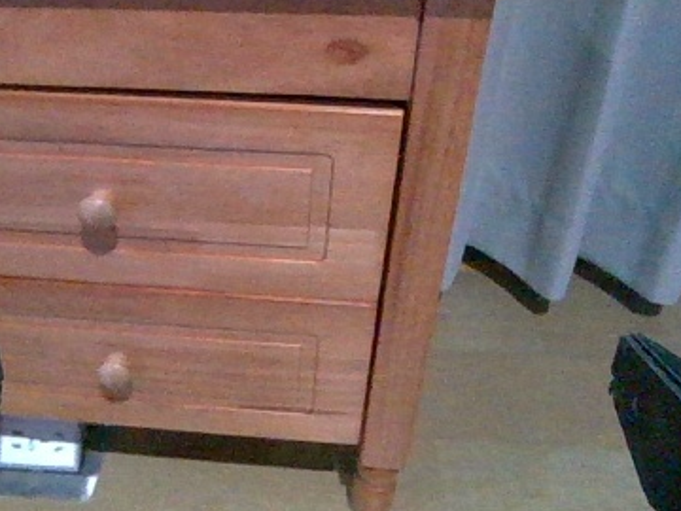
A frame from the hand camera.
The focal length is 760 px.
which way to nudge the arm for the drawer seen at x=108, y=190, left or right I'm going with left.
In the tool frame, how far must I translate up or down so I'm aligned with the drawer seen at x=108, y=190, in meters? The gripper's vertical error to the drawer seen at x=108, y=190, expressed in its own frame, is 0.176m down.
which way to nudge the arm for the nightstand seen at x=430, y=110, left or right I'm going with right.
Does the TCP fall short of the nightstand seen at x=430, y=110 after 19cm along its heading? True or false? True
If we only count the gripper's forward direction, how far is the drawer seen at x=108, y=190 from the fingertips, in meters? Roughly 0.354m ahead of the tips.
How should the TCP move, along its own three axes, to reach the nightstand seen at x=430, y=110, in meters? You'd move 0.102m to the right, 0.109m down and 0.332m forward.
